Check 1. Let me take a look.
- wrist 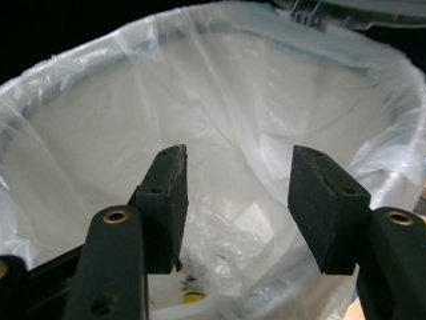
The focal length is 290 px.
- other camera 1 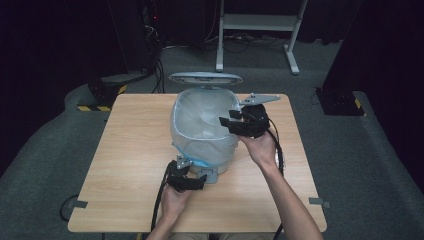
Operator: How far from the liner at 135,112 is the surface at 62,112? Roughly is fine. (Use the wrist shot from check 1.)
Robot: Measured in 3D, the distance from the surface at 62,112 to the liner at 135,112 is 60 mm.
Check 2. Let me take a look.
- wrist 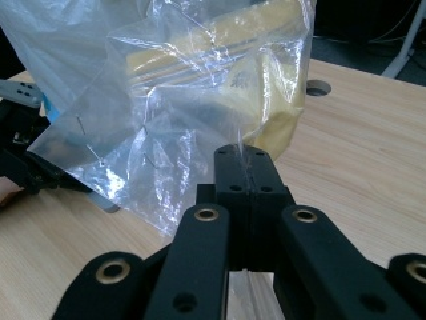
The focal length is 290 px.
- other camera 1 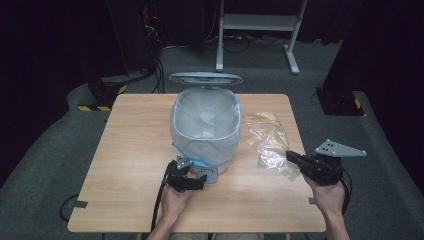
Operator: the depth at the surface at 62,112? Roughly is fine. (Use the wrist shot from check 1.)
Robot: From the lens, the surface at 62,112 is about 185 mm away.
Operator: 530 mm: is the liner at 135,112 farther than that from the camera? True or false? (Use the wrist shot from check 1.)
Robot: False.
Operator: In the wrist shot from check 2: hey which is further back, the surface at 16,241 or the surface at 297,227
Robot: Of the surface at 16,241 and the surface at 297,227, the more distant from the viewpoint is the surface at 16,241.
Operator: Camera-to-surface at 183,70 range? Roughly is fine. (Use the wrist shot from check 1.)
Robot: The surface at 183,70 sits 233 mm from the camera.
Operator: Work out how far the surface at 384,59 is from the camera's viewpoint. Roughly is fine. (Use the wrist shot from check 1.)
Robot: As far as I can tell, the surface at 384,59 is 146 mm from the camera.
